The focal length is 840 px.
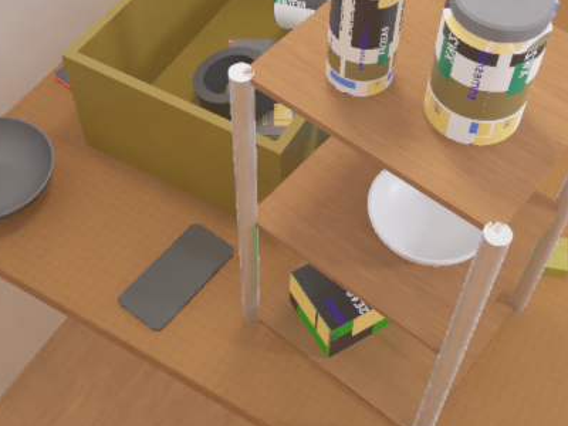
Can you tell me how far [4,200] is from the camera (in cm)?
108.1

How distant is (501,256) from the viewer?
1.909ft

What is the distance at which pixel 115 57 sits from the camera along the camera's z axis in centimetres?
108.3

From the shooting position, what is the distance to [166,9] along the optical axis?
114.4 centimetres

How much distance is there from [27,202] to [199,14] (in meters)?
0.395

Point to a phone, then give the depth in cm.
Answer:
[176, 277], 101.5 cm

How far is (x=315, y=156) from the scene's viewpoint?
0.866 metres

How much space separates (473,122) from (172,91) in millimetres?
677

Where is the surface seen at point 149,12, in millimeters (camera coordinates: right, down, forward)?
(-178, -267, 1108)

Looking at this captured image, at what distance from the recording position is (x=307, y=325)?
38.33 inches

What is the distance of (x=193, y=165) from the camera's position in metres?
1.032

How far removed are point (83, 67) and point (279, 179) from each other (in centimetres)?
27.1

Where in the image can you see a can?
(367, 3)

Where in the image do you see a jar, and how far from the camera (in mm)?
(487, 51), 534 mm

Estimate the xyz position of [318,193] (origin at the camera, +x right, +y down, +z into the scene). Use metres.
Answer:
(0.035, -0.019, 0.839)

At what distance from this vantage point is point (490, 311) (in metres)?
0.992
